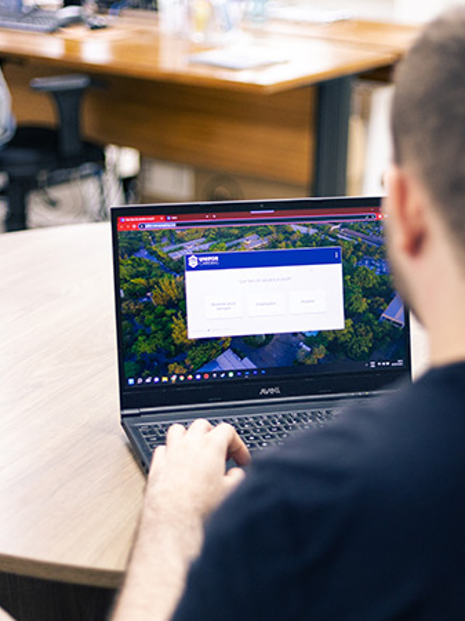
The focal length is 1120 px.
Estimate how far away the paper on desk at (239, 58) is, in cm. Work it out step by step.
Edges: (190, 58), (287, 58)
Real size ≈ 30.3 cm
Size in pixels = 287 − 190 = 97 px
Distance from the camera = focal length × real size / size in pixels = 1120 × 30.3 / 97 = 349.9 cm
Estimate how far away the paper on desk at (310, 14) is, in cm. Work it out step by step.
Edges: (268, 12), (351, 18)
Real size ≈ 34.4 cm
Size in pixels = √((351 − 268)² + (18 − 12)²) = 83 px
Distance from the camera = focal length × real size / size in pixels = 1120 × 34.4 / 83 = 464.2 cm
